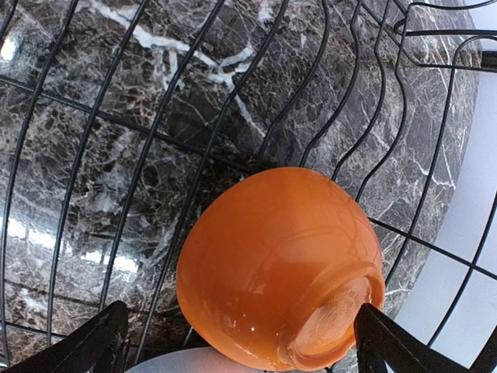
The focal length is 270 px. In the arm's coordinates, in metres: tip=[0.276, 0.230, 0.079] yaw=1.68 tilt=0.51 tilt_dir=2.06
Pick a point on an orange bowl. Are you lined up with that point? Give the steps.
Orange bowl: at (283, 264)
Going straight down, the gripper lands at: (235, 313)
Error right in the image ≈ 0.019 m
Error up in the image ≈ 0.020 m
Image right, in the arm's axes = (cos(yaw), sin(yaw)) = (cos(1.68), sin(1.68)) = (-0.109, 0.994)
Image up, in the arm's axes = (-sin(yaw), cos(yaw)) = (-0.994, -0.109)
Move = error right * image right + error up * image up = 0.019 * (-0.109, 0.994) + 0.020 * (-0.994, -0.109) = (-0.022, 0.017) m
Goal = tip + move = (0.276, 0.230) + (-0.022, 0.017) = (0.254, 0.247) m
Length of the move = sqrt((-0.022)^2 + 0.017^2) = 0.028 m
Lined up (within 0.02 m)? 0.028 >= 0.02, so no
